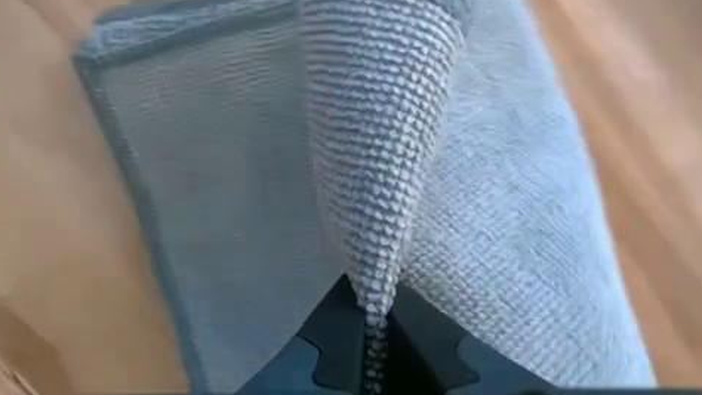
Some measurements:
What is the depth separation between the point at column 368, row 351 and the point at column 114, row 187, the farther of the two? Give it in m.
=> 0.073 metres
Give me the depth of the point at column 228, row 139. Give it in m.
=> 0.159 metres
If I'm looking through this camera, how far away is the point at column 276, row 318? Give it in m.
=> 0.159 metres
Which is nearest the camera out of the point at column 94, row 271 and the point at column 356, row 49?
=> the point at column 356, row 49
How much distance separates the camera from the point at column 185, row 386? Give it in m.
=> 0.160 metres
